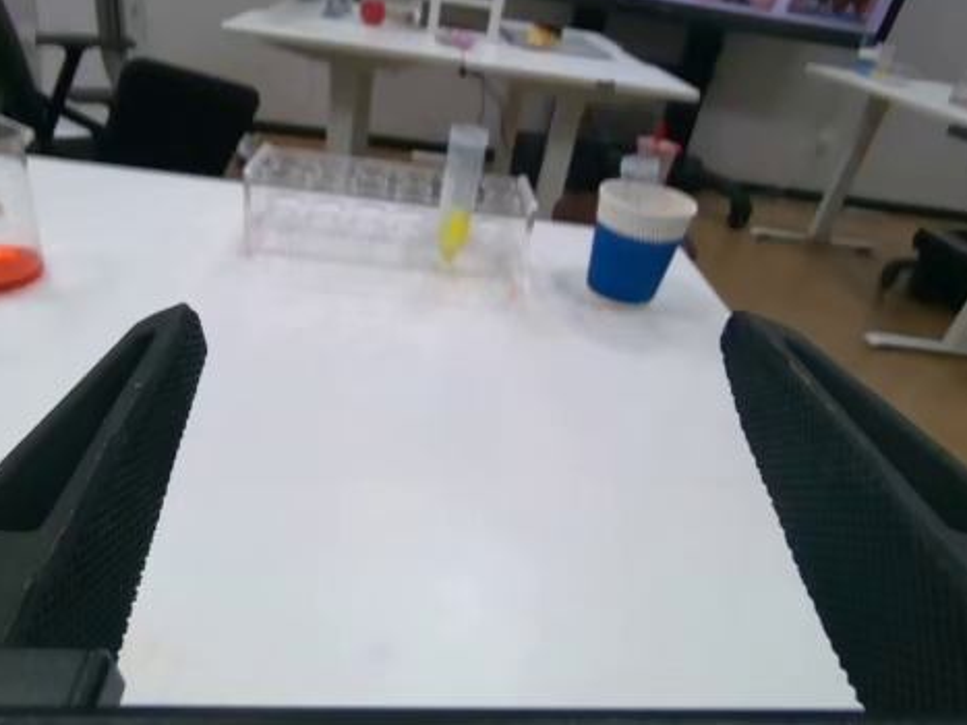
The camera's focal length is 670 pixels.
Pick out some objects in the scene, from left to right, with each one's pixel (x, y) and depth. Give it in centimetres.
black office chair: [164, 117]; 118.4 cm
white desk: [350, 48]; 160.4 cm
plastic centrifuge tube: [469, 143]; 52.6 cm
blue paper cup: [640, 228]; 53.0 cm

